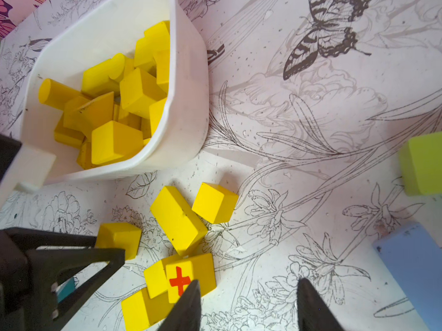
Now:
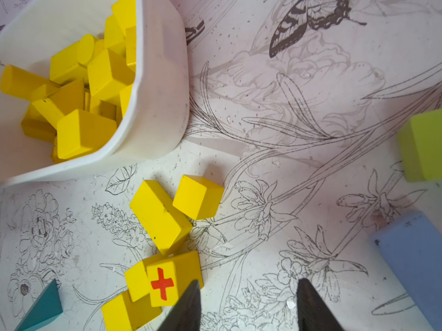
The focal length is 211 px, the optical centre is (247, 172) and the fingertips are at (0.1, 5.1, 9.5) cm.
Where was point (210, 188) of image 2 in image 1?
[227, 195]
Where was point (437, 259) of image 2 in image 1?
[433, 265]
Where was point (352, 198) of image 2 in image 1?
[357, 208]
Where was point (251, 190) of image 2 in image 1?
[264, 198]
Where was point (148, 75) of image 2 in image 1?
[178, 94]
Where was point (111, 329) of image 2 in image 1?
[129, 324]
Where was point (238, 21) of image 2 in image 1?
[256, 46]
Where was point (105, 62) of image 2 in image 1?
[136, 80]
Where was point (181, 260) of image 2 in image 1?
[198, 261]
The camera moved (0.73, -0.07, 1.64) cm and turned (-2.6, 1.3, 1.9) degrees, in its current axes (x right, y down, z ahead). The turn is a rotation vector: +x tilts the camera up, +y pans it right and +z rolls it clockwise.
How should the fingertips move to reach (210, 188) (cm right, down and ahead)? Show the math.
Match in image 1: (227, 195)
Lens distortion: small
Corrected for the turn = (227, 195) rotated by (2.6, -1.3, -1.9) degrees = (223, 186)
Disparity in x = 223 - 210 = 13 px
Pixels from centre = 223 - 247 = -24 px
Depth = (focal length * move right - pixels from centre * move ahead) / disparity = (211 * 0.73 - (-24) * 1.64) / 13 = (154.03 - (-39.36)) / 13 = 193.39 / 13 = 14.9 cm
Right of the camera = (x - centre x) * depth / focal length = (210 - 247) * 14.9 / 211 = -2.6 cm
Down from the camera = (y - centre y) * depth / focal length = (188 - 172) * 14.9 / 211 = 1.1 cm
From the fingertips = (right, down, depth) - fingertips = (-2.6, 1.1, 14.9) - (0.1, 5.1, 9.5) = (-2.7, -4.0, 5.4) cm
Would the fingertips close on that exact spot? no
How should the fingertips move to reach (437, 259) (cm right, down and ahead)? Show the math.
Match in image 1: (433, 265)
Lens distortion: small
Corrected for the turn = (433, 265) rotated by (2.6, -1.3, -1.9) degrees = (424, 246)
Disparity in x = 424 - 437 = -13 px
Pixels from centre = 424 - 247 = 177 px
Depth = (focal length * move right - pixels from centre * move ahead) / disparity = (211 * 0.73 - 177 * 1.64) / (-13) = (154.03 - 290.28) / (-13) = -136.25 / (-13) = 10.5 cm
Right of the camera ~ 9.5 cm
Down from the camera ~ 4.0 cm
From the fingertips = (right, down, depth) - fingertips = (9.5, 4.0, 10.5) - (0.1, 5.1, 9.5) = (9.4, -1.1, 1.0) cm
Would the fingertips close on that exact spot? no
